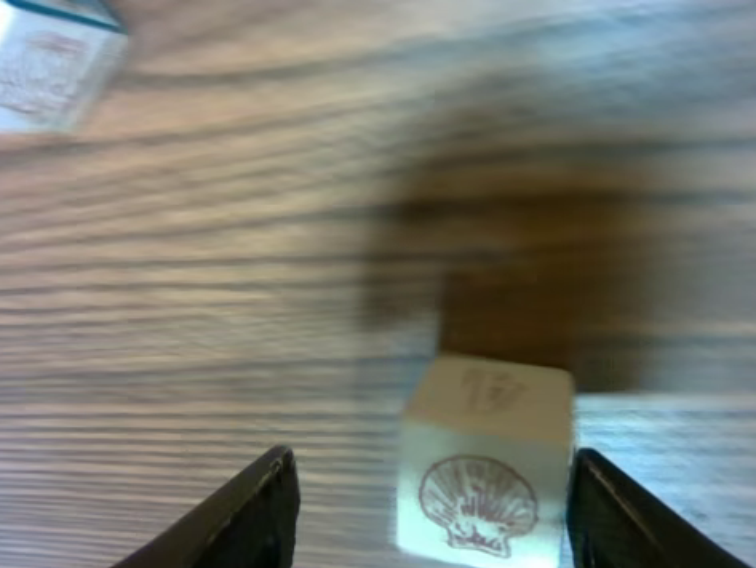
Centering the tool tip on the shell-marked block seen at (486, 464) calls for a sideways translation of 1 centimetre right.
